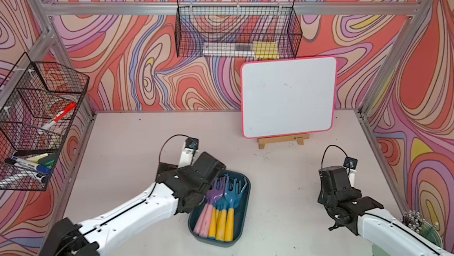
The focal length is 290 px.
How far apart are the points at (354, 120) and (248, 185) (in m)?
0.604
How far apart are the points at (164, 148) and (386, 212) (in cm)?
51.6
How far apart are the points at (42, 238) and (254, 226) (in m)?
0.688
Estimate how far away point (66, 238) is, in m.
0.438
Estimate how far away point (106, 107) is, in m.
1.252
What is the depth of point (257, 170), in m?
1.091
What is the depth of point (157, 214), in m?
0.530
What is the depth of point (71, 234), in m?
0.452
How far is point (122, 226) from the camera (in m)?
0.476
